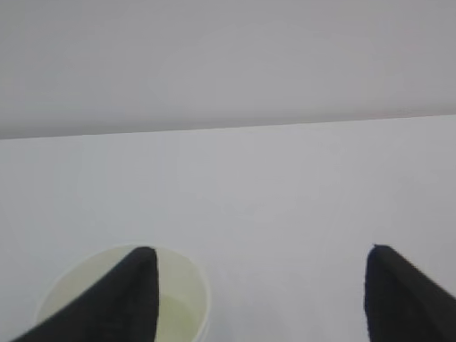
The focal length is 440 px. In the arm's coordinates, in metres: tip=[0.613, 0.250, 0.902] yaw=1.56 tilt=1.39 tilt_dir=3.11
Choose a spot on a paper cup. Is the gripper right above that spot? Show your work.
Paper cup: at (187, 312)
Spot straight below the gripper: below the image
Gap right in the image: about -0.027 m
Gap up in the image: about 0.056 m
Image right, in the arm's axes = (cos(yaw), sin(yaw)) = (cos(1.56), sin(1.56)) = (0.011, 1.000)
Image up, in the arm's axes = (-sin(yaw), cos(yaw)) = (-1.000, 0.011)
Move = gap right * image right + gap up * image up = -0.027 * (0.011, 1.000) + 0.056 * (-1.000, 0.011) = (-0.056, -0.026) m
Goal = tip + move = (0.613, 0.250) + (-0.056, -0.026) = (0.557, 0.224) m
Distance to move = sqrt((-0.056)^2 + (-0.026)^2) = 0.062 m
Lined up (within 0.02 m)? 0.062 >= 0.02, so no
